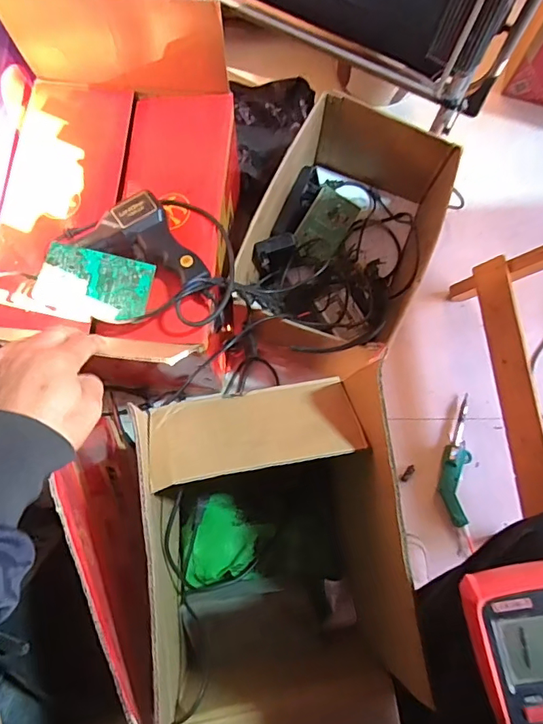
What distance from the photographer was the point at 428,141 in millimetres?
782

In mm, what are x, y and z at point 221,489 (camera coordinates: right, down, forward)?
(-73, 187, 701)

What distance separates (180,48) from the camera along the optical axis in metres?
0.599

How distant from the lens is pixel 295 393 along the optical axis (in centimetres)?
54.5

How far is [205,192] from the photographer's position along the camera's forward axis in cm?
64.5

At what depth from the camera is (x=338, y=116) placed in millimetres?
807

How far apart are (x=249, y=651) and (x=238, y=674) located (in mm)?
28

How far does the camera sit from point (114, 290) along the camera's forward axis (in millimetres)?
577

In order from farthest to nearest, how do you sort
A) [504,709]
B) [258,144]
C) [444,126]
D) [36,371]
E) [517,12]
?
[258,144]
[444,126]
[517,12]
[36,371]
[504,709]

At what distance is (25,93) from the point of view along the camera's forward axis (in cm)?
68.2

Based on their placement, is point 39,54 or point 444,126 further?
point 444,126

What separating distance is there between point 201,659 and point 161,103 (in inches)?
29.04

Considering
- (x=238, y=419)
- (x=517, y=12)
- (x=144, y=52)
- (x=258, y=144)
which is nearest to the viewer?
(x=238, y=419)

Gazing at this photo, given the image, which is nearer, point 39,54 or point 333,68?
point 39,54

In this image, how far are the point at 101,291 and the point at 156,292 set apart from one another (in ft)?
0.217

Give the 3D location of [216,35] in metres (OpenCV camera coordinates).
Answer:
(-0.066, -0.394, 0.577)

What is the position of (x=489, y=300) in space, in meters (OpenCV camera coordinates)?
(0.368, -0.103, 0.808)

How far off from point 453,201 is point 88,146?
2.124 ft

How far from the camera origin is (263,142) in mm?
955

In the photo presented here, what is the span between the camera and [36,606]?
0.529 m

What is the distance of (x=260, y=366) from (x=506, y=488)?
46.5 cm

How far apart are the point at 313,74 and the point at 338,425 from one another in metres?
0.862

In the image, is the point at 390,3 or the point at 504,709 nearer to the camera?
the point at 504,709
